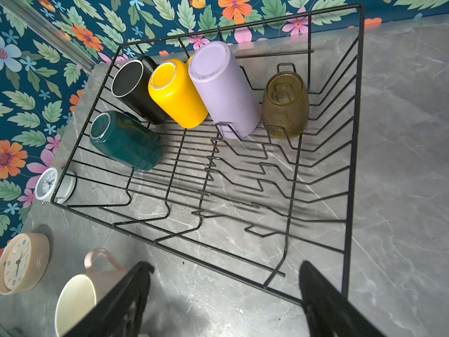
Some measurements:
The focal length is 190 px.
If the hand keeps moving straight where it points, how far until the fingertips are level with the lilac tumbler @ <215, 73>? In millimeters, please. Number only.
188
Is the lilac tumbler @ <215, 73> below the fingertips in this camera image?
no
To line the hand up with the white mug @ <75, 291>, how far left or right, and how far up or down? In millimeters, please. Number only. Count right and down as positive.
-225, 212
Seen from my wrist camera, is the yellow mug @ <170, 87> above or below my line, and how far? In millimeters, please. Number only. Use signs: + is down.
-52
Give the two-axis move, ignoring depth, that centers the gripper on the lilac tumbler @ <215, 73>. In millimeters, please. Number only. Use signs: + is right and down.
-4, -75
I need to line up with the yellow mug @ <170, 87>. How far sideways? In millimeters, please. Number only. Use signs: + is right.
-77
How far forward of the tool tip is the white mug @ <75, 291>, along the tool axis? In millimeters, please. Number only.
117
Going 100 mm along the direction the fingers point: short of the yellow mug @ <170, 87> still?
yes
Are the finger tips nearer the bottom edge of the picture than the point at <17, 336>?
no
